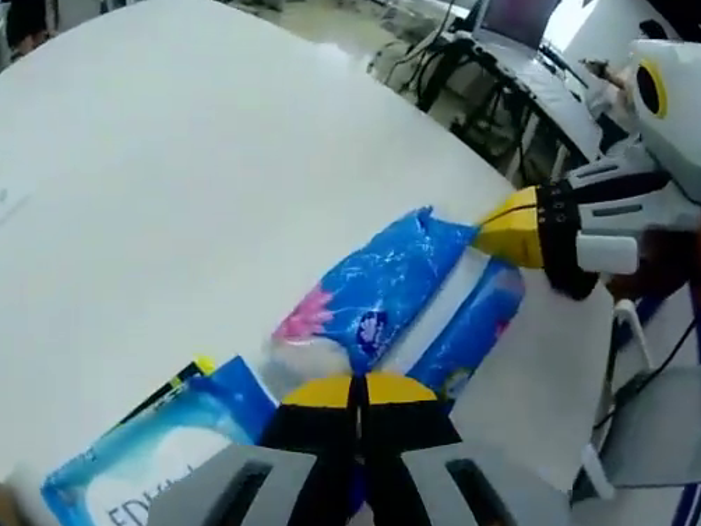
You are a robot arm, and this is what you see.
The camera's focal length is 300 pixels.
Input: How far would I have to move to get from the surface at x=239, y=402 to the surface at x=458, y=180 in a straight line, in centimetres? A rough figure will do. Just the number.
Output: 29
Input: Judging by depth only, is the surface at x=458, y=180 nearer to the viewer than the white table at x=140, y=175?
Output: no
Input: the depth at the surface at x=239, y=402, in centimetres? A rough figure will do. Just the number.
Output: 12
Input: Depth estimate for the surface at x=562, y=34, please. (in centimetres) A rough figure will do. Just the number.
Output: 209
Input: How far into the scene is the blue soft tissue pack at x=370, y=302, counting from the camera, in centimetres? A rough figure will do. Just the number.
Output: 13
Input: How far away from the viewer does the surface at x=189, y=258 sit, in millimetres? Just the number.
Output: 179
